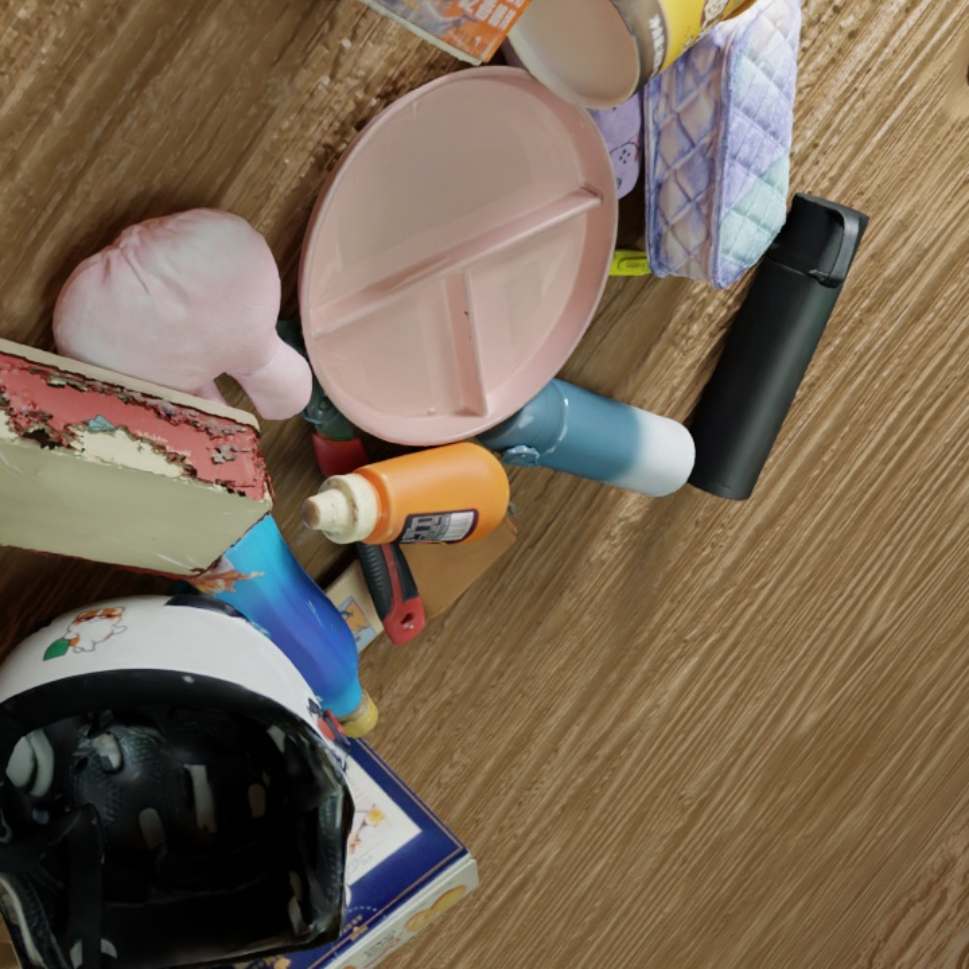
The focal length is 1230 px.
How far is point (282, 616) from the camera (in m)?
0.749
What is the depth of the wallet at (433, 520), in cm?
87.8
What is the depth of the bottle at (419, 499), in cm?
76.4
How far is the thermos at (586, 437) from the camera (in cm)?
90.1
